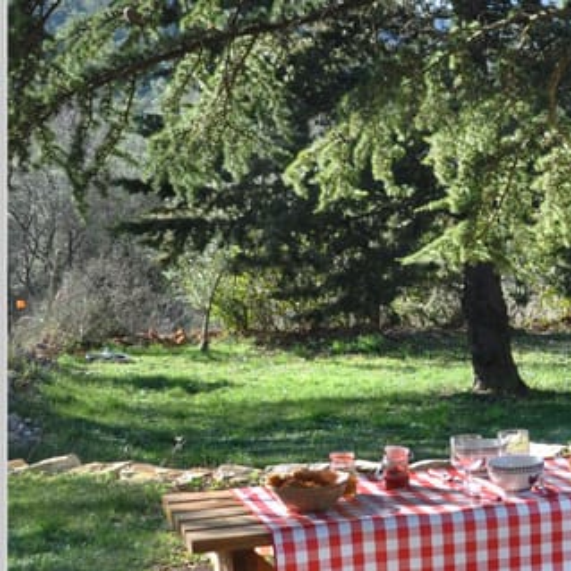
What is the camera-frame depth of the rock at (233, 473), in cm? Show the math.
Edges: (212, 473), (258, 477)
Physical size across the line of sight ≈ 25.7 cm
Apparent size = √((258 - 212)² + (477 - 473)²) = 46 px
Focal length ≈ 1240 px
Depth = focal length · physical size / apparent size = 1240 · 25.7 / 46 = 692.8 cm
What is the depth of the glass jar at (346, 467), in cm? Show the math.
Edges: (340, 451), (347, 499)
Physical size across the line of sight ≈ 13.1 cm
Apparent size = √((347 - 340)² + (499 - 451)²) = 49 px
Depth = focal length · physical size / apparent size = 1240 · 13.1 / 49 = 331.5 cm
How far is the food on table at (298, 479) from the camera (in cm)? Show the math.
Edges: (267, 478), (338, 477)
Physical size across the line of sight ≈ 18.2 cm
Apparent size = √((338 - 267)² + (478 - 477)²) = 71 px
Depth = focal length · physical size / apparent size = 1240 · 18.2 / 71 = 317.9 cm
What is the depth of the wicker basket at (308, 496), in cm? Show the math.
Edges: (272, 491), (347, 479)
Physical size across the line of sight ≈ 19.1 cm
Apparent size = √((347 - 272)² + (491 - 479)²) = 76 px
Depth = focal length · physical size / apparent size = 1240 · 19.1 / 76 = 311.6 cm
